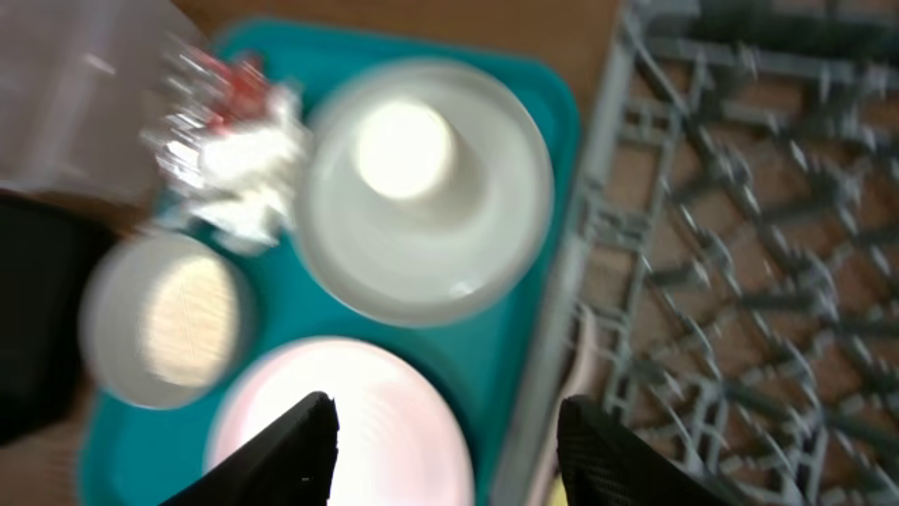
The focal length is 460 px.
To lose sight of the teal tray at (142, 457) as quickly as possible by panning, which way should the camera go, right or left?
Right
If this photo were mirrored side-to-side, on which side of centre would the teal tray at (142, 457) be: right or left?
Right
